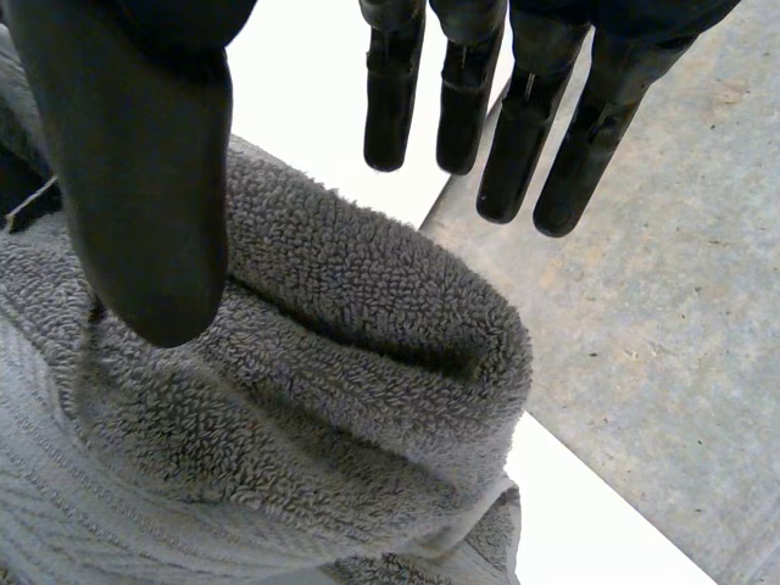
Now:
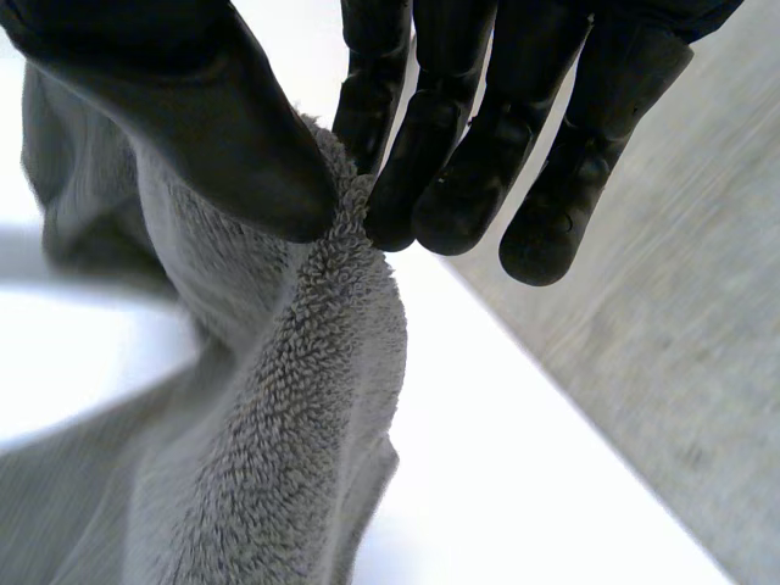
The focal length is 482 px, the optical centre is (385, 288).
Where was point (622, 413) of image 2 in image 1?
out of view
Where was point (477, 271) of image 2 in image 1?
[580, 420]
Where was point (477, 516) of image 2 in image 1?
out of view
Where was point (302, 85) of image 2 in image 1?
[339, 174]
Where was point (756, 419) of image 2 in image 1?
out of view
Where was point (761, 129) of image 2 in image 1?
out of view
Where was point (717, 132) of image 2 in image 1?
out of view
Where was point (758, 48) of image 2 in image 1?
out of view
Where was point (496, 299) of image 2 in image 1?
[620, 465]
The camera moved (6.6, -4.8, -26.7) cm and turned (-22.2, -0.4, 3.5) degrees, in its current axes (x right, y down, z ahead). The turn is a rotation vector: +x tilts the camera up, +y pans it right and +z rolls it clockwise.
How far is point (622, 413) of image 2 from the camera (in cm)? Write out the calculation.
In image 1: out of view, so can't triangulate
Estimated depth ≈ 63.0 cm
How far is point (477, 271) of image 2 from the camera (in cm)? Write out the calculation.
In image 1: (580, 420)
Lens distortion: small
Corrected for the turn = (580, 420) rotated by (22.2, 0.4, -3.5) degrees = (581, 218)
Parallax in x = 581 − 477 = 104 px
Pixels from centre = 581 − 385 = 196 px
Depth = (focal length × move right − pixels from centre × move ahead) ÷ parallax = (482 × 6.6 − 196 × (-26.7)) ÷ 104 = (3181.2 − (-5233.2)) ÷ 104 = 8414.4 ÷ 104 = 80.9 cm
